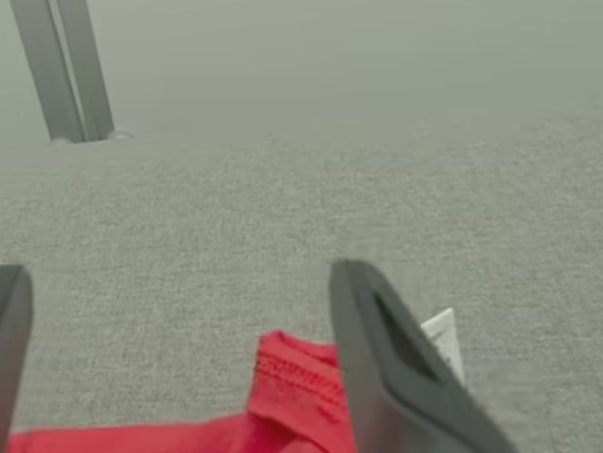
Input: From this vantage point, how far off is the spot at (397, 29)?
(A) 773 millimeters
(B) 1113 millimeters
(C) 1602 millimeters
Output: (A) 773 millimeters
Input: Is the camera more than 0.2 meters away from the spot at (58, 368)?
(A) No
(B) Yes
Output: (B) Yes
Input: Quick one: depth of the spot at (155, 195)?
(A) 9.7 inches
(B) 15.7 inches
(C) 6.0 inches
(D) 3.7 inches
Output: (B) 15.7 inches
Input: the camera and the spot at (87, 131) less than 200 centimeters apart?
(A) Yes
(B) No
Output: (A) Yes
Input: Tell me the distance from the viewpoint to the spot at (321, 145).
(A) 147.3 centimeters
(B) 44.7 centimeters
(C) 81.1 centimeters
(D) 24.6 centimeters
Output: (B) 44.7 centimeters
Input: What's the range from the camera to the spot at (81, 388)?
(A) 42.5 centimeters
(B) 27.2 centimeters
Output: (B) 27.2 centimeters
